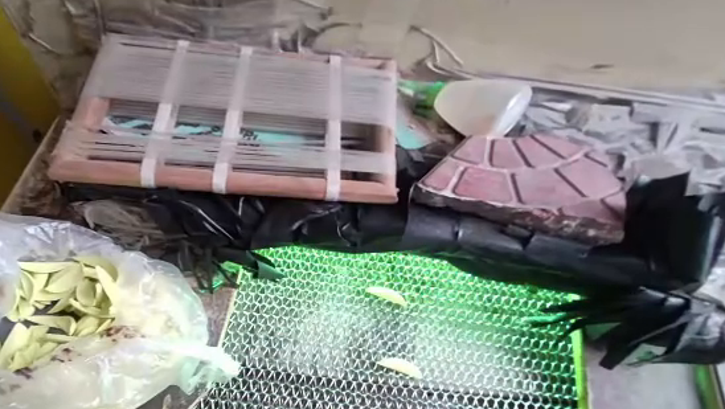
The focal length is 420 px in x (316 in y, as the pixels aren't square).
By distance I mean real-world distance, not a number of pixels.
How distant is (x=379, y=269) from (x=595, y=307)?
0.246m

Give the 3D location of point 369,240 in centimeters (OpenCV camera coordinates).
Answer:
(0.7, 4.4, 40.3)

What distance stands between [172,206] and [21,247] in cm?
16.2

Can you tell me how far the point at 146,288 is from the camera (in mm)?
370

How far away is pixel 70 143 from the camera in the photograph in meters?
0.370

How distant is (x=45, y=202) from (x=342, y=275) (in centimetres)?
38.7

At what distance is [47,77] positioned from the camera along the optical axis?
56.0 cm

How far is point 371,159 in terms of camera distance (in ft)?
1.413

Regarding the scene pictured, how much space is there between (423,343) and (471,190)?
243 millimetres

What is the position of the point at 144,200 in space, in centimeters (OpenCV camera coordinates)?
(-19.6, -0.8, 37.8)

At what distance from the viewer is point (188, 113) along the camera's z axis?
1.516 feet

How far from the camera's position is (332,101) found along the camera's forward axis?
1.584ft

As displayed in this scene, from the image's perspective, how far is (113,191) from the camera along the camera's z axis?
1.255 feet

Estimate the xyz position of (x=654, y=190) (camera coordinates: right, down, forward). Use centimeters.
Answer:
(25.6, -0.6, 44.7)

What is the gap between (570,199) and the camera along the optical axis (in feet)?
1.429

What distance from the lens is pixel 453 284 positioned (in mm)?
574

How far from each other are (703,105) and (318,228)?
46.1cm

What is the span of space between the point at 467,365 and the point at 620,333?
0.521 feet
